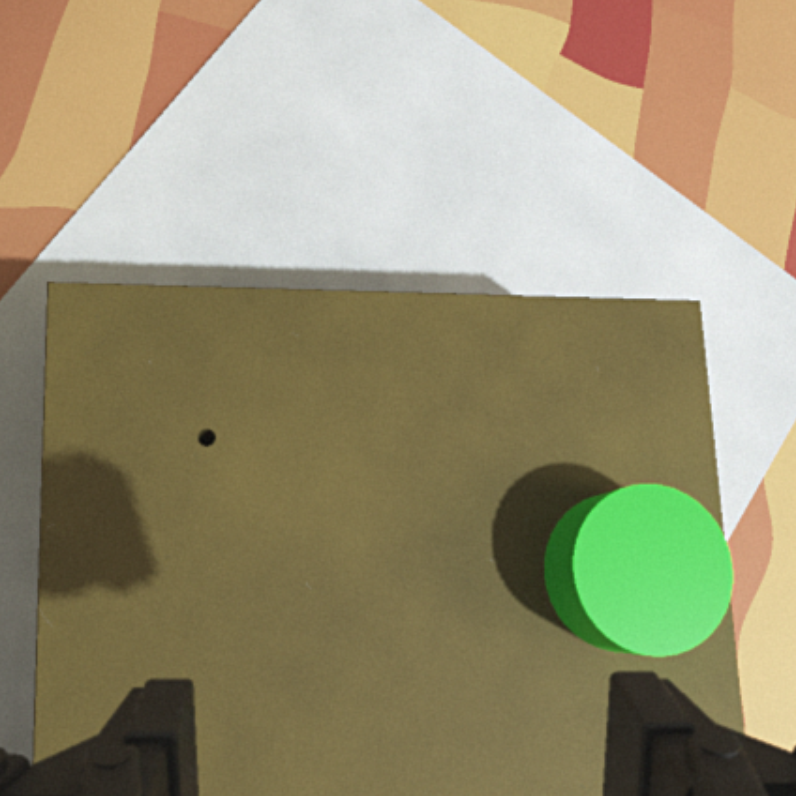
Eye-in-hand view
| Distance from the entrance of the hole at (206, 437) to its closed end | 0.4 inches |
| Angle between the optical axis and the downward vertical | 18 degrees |
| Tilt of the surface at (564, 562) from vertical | 0 degrees |
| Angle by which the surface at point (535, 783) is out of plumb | 90 degrees |
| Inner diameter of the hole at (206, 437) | 0.2 inches |
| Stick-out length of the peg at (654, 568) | 0.8 inches |
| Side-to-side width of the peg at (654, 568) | 1.7 inches |
